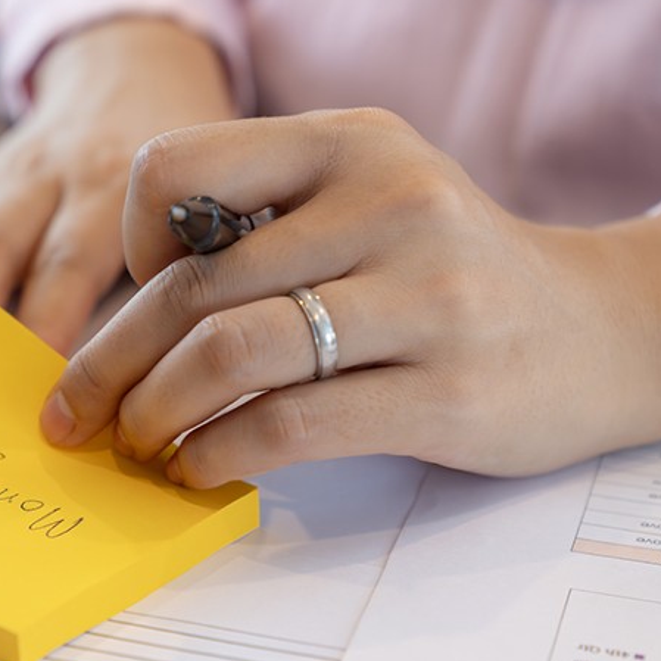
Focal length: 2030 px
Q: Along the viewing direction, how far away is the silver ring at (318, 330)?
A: 400 millimetres
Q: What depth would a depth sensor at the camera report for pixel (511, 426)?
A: 419 millimetres
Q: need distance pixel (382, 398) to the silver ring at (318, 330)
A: 20 millimetres
